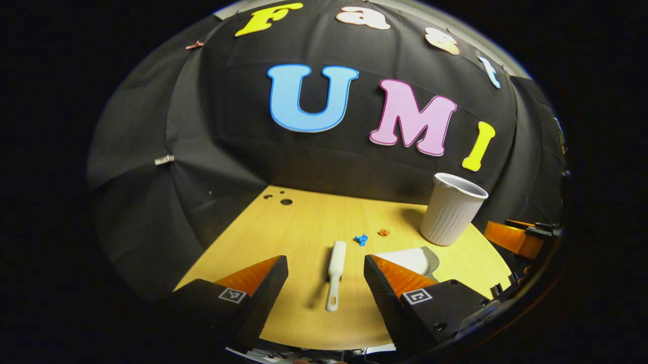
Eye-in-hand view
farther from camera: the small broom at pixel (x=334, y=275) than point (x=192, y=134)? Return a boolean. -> false
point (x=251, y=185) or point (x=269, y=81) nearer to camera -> point (x=269, y=81)
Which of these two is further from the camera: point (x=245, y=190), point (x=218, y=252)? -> point (x=245, y=190)
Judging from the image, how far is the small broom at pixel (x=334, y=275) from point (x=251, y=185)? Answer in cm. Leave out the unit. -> 62.2
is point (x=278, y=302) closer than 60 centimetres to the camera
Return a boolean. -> true
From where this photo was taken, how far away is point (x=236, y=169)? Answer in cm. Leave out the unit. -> 68.6
